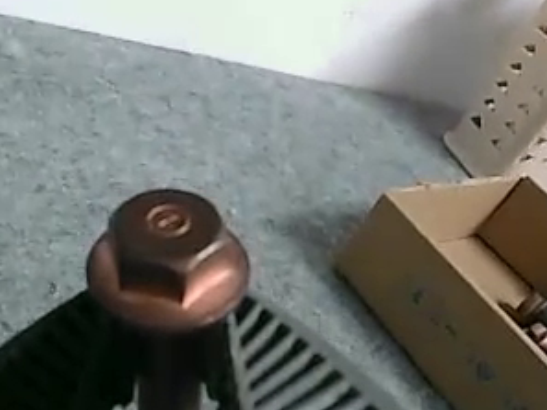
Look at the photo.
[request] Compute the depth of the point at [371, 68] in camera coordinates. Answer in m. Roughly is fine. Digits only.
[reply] 0.63
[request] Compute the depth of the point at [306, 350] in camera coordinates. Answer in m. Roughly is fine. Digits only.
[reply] 0.10
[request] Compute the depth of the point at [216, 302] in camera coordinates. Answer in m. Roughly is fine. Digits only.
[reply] 0.10
